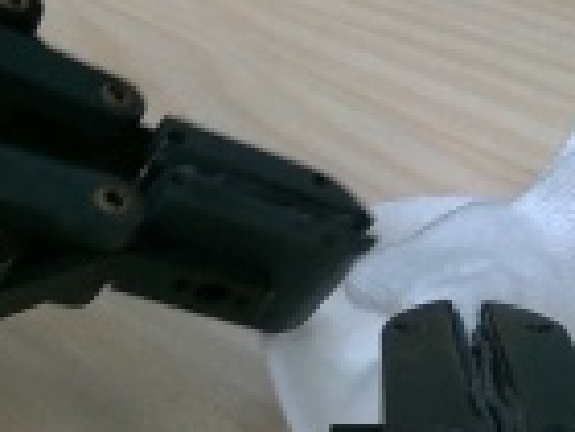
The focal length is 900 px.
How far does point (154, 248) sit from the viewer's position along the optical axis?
0.467 ft

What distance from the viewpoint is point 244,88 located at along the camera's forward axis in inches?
9.43

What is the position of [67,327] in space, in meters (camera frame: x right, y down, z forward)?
(-0.048, 0.025, 0.202)

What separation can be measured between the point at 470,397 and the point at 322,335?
8.2 cm

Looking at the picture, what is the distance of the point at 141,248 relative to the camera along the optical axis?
141 mm

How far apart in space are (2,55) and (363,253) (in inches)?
2.56

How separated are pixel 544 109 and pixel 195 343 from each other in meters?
0.099

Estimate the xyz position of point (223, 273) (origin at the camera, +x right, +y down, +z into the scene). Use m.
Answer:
(-0.010, 0.010, 0.147)

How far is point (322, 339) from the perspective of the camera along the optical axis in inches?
6.46

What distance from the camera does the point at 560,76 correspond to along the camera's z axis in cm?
21.9

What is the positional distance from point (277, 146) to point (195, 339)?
56 mm

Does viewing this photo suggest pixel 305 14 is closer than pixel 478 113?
No

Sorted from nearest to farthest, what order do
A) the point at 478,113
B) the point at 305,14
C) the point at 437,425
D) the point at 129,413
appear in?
the point at 437,425, the point at 129,413, the point at 478,113, the point at 305,14

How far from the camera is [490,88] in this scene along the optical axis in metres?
0.221

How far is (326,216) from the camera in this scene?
154 mm

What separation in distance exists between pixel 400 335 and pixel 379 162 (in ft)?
0.397

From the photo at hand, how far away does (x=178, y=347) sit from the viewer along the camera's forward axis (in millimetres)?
192

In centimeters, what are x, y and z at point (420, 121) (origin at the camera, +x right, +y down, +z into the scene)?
(3.3, -2.3, 21.9)

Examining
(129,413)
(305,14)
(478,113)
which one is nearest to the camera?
(129,413)

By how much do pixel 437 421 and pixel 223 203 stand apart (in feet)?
0.240

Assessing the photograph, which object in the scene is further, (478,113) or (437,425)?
(478,113)

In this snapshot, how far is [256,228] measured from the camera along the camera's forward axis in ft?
0.475
